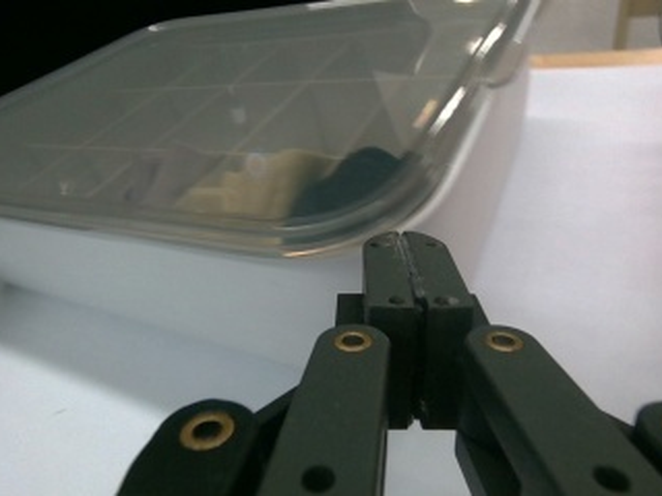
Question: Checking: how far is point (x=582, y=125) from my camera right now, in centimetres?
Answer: The depth is 26.8 cm.

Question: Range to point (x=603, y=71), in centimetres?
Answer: Somewhere near 31.0 cm.

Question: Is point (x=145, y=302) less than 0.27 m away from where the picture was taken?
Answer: Yes.

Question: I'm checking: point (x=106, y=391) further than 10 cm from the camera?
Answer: Yes.

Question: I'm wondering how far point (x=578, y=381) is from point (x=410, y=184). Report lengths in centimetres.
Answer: About 10.4 cm apart.

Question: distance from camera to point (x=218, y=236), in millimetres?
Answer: Approximately 118 mm.

